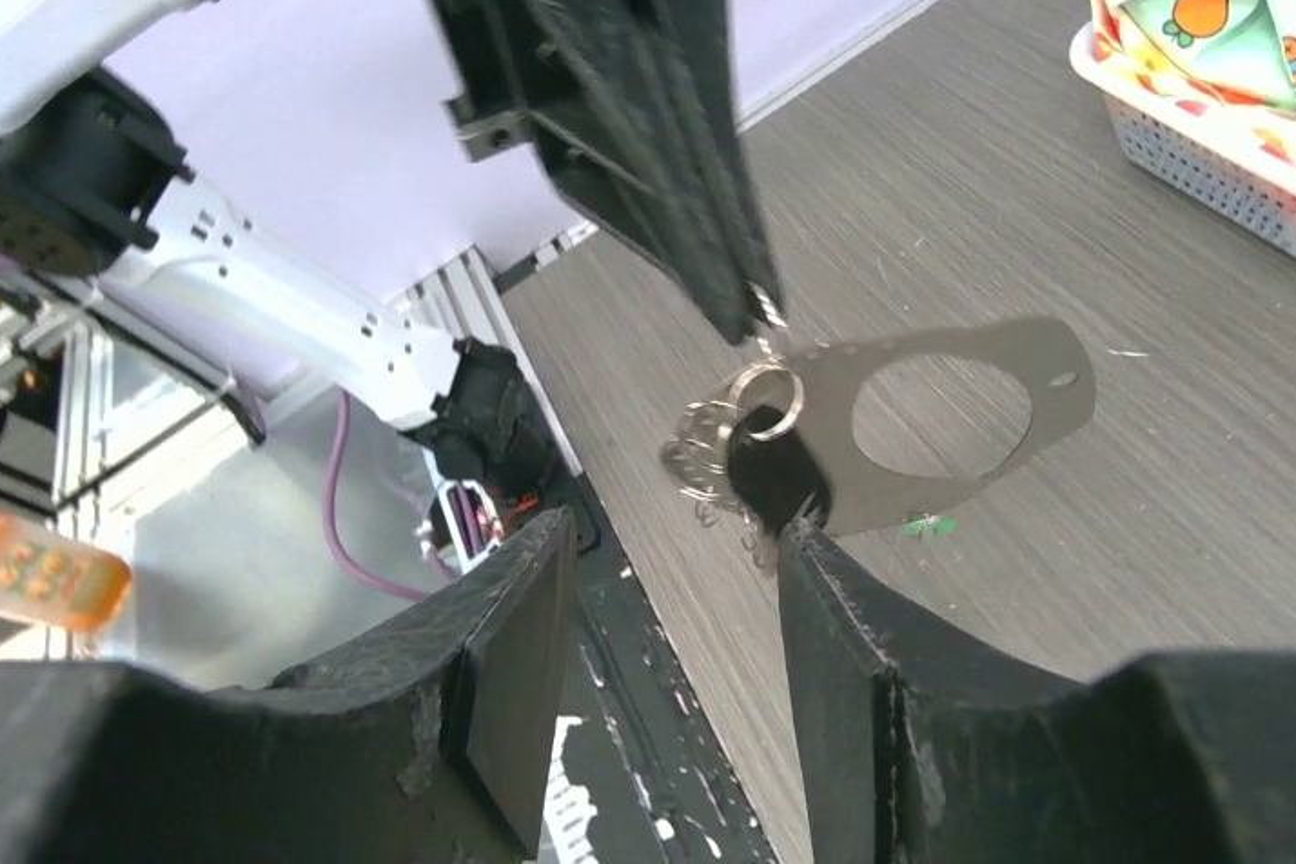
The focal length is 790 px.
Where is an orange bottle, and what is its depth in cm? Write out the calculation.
Position in the image: (11, 569)
Endpoints: (10, 617), (38, 525)
Size in pixels = √((38 − 10)² + (617 − 525)²) = 96 px
Physical size ≈ 8.3 cm
Distance from the camera = focal length × physical size ÷ size in pixels = 790 × 8.3 ÷ 96 = 68.3 cm
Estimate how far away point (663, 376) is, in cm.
66.8
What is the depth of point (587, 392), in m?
0.693
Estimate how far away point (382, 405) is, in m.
0.519
